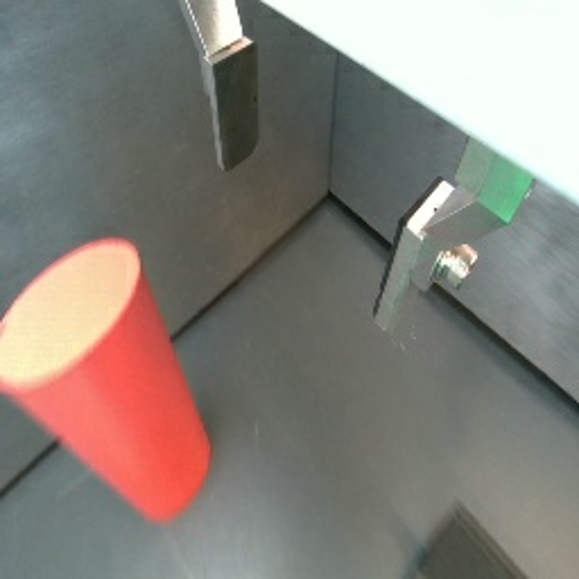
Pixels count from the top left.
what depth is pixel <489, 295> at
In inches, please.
11.2
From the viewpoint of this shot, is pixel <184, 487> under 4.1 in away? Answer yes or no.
No
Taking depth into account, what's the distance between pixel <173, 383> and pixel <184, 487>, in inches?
3.0
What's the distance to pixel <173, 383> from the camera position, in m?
0.170
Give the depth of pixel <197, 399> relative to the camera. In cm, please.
26.9
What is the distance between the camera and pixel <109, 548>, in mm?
223
